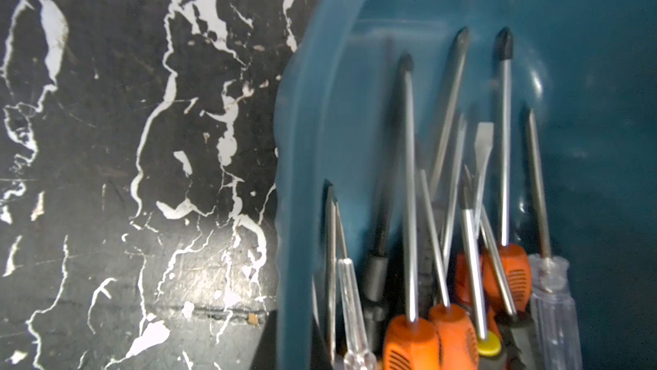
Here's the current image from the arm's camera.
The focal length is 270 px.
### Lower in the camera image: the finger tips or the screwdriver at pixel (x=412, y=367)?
the screwdriver at pixel (x=412, y=367)

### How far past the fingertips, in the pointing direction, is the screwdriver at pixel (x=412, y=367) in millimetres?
approx. 7 millimeters

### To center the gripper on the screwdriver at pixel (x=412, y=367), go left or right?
right

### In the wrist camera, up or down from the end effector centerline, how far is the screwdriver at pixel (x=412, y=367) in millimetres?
35 millimeters down

